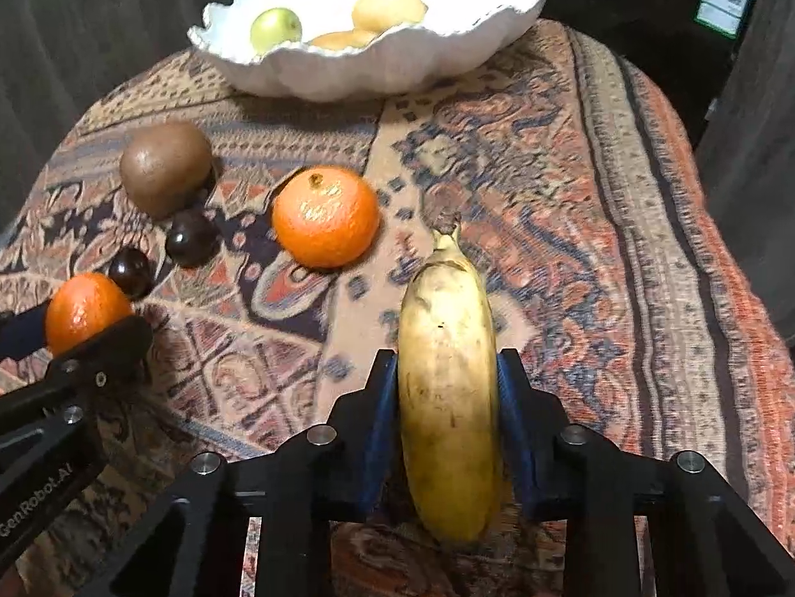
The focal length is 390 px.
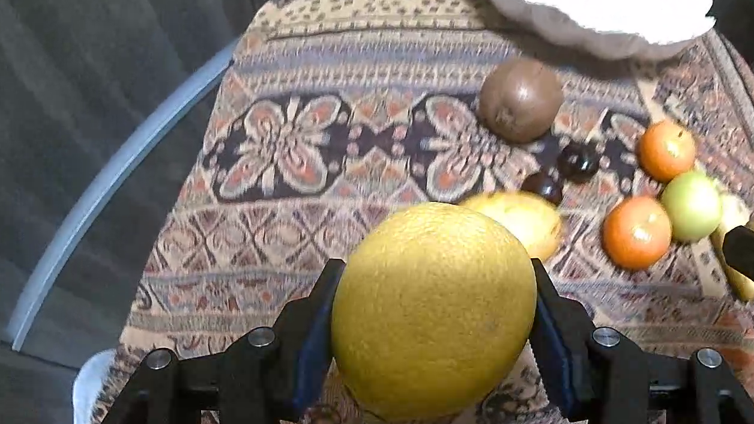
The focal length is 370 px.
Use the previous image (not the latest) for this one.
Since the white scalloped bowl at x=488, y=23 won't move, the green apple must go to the right in the image to meet it.
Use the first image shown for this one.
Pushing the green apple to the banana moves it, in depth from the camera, closer
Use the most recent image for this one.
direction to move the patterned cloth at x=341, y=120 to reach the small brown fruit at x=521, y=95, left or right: right
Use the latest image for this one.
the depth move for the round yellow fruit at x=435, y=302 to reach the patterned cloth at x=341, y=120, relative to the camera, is farther
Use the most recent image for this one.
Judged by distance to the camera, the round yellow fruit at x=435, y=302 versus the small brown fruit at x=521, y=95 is closer.
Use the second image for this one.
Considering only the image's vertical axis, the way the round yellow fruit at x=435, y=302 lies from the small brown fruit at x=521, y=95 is down.
